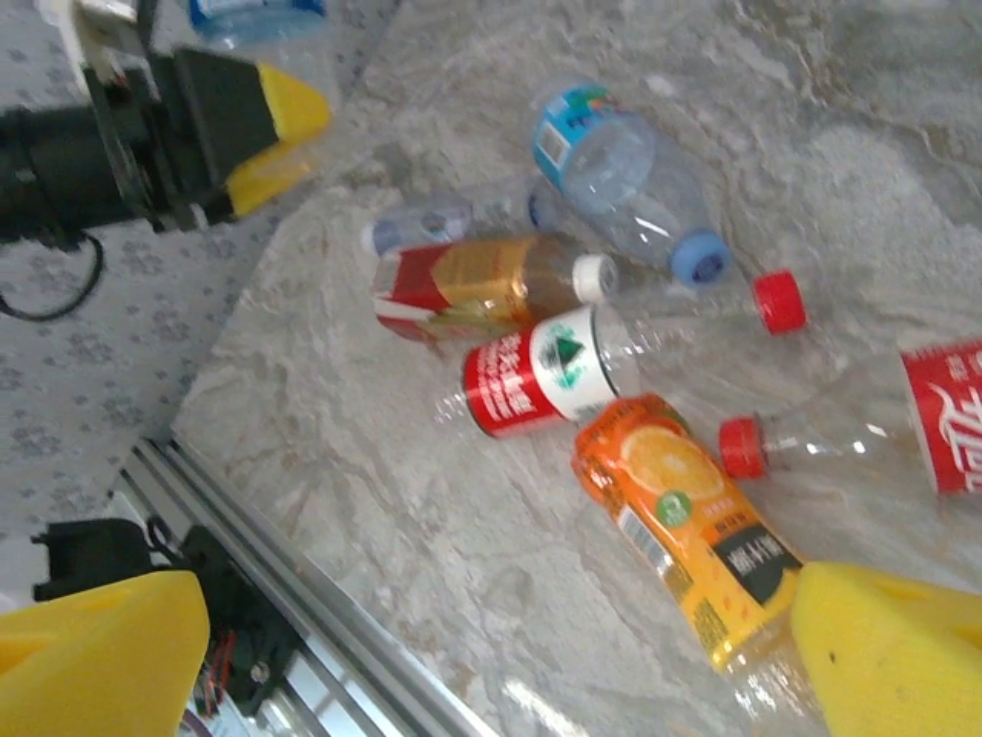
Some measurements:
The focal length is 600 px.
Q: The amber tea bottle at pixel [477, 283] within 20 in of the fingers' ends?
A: yes
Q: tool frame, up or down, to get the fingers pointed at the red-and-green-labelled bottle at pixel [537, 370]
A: down
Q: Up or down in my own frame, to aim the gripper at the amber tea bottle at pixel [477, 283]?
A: down
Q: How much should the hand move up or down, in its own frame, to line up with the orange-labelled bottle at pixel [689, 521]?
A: down by 4.0 in
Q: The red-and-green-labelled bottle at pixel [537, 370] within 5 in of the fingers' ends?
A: no
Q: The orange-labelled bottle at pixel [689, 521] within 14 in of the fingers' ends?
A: yes
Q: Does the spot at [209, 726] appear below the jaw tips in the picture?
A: yes
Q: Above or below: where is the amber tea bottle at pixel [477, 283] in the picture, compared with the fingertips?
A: above
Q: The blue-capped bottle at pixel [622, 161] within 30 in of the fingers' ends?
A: yes
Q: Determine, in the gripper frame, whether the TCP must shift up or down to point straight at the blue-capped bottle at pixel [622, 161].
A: up
